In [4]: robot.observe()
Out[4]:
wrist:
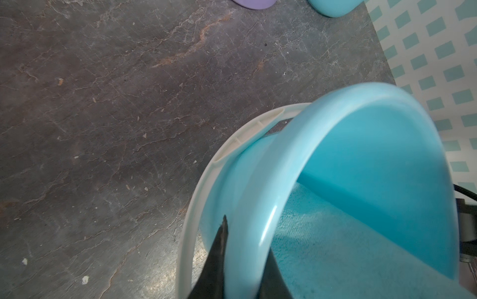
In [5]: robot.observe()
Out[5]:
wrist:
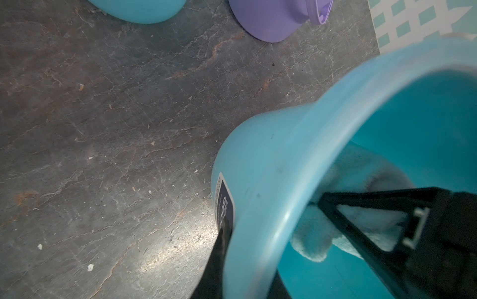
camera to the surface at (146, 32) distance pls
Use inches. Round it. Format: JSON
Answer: {"estimate_in": 10}
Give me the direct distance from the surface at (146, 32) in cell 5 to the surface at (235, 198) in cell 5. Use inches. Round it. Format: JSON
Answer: {"estimate_in": 12}
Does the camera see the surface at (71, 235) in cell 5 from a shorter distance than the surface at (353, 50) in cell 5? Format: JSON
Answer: {"estimate": true}
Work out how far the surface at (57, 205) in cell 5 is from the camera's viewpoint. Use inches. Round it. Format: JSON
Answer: {"estimate_in": 8}
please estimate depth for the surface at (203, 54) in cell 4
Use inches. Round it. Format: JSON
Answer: {"estimate_in": 11}
